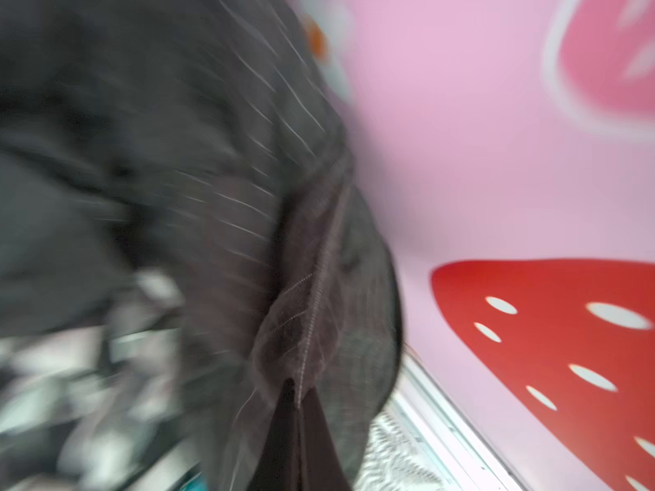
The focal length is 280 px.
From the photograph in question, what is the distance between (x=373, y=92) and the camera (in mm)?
151

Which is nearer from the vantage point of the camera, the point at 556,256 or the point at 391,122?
the point at 556,256

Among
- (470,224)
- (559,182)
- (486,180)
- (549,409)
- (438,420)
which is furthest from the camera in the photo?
(438,420)

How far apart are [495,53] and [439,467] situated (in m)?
0.299

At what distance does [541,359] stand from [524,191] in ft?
0.330

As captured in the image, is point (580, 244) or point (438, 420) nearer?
point (580, 244)

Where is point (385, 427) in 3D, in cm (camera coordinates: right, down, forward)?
(5.2, 15.9, 26.8)

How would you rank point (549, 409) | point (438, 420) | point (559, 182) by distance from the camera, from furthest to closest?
1. point (438, 420)
2. point (549, 409)
3. point (559, 182)

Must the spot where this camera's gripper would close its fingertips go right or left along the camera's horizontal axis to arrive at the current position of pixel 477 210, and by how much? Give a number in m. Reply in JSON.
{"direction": "right", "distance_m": 0.085}

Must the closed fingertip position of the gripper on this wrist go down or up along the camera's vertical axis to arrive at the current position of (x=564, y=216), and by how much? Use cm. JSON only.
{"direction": "up", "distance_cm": 5.9}

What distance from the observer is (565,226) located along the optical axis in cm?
11.8

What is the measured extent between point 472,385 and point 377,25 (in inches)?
9.91

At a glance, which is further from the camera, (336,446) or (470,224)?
(470,224)

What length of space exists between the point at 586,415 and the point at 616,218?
12.2 centimetres

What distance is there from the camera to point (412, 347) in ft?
0.970

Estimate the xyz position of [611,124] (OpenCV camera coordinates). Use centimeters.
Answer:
(8.4, -3.4, 9.1)

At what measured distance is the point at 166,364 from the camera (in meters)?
0.161

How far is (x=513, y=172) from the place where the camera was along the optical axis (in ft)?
0.397

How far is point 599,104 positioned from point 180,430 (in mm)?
226

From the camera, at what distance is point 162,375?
15.9 cm

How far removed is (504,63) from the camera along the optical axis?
10.2 cm

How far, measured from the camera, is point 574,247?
120mm

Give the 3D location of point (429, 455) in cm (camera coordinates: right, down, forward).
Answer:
(9.0, 17.8, 26.5)

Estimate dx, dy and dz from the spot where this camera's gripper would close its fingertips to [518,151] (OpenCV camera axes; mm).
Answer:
(85, -83, 20)

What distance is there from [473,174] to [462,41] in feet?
0.171

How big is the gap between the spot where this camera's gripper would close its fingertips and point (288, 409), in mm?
18

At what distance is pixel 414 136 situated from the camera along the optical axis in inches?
5.85
